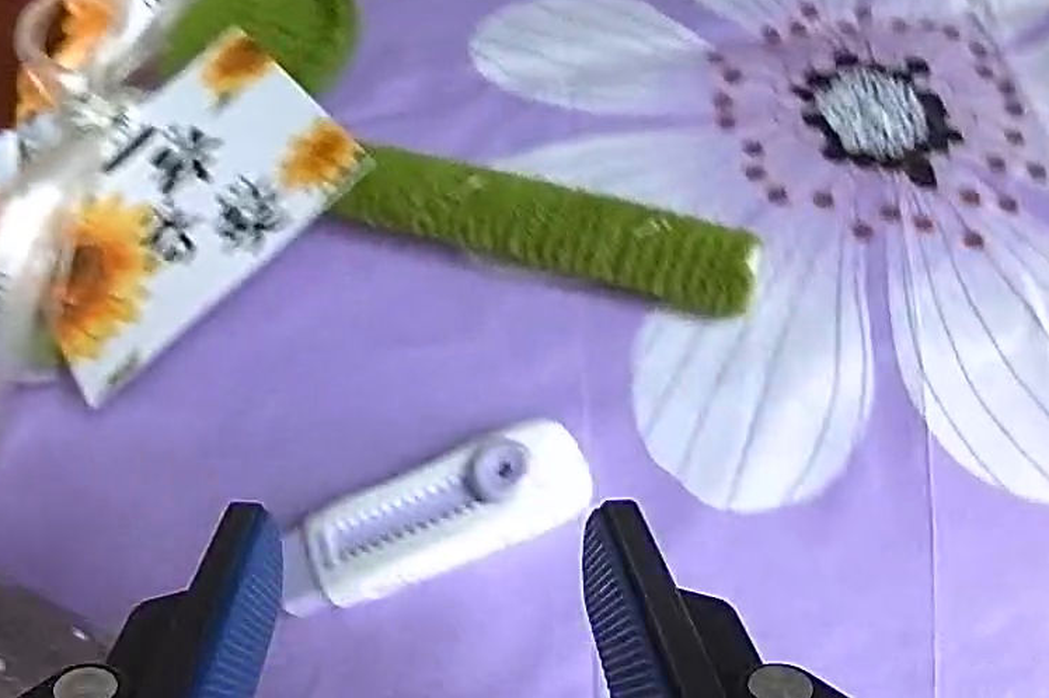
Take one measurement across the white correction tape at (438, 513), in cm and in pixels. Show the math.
Real size ≈ 2.6 cm
Edge pixels: (410, 470), (451, 571)
Apparent size = √((451 - 410)² + (571 - 470)²) = 109 px
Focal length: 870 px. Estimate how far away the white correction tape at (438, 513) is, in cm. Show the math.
Distance = focal length × real size / apparent size = 870 × 2.6 / 109 = 20.8 cm
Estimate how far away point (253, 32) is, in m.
0.31
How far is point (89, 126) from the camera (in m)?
0.26
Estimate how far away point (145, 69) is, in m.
0.29
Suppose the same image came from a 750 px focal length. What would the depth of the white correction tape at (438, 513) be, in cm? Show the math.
Distance = focal length × real size / apparent size = 750 × 2.6 / 109 = 17.9 cm
